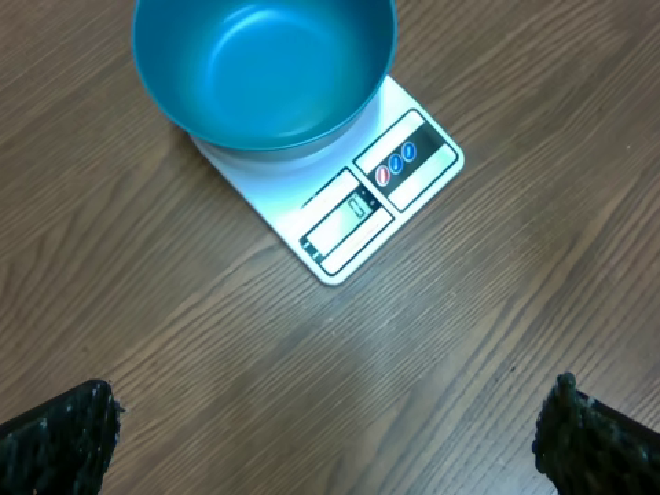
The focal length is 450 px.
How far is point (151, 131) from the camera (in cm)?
37.4
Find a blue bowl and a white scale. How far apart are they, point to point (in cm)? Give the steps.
Blue bowl: at (266, 69), depth ≈ 34.2 cm
White scale: at (336, 191), depth ≈ 34.2 cm
Difference across the image ≈ 10.8 cm
Depth difference = 34.2 - 34.2 = 0.0 cm
Total distance = sqrt(difference across the image^2 + depth difference^2) = sqrt(10.8^2 + 0.0^2) = 10.8 cm
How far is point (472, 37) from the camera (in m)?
0.392
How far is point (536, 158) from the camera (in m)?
0.370
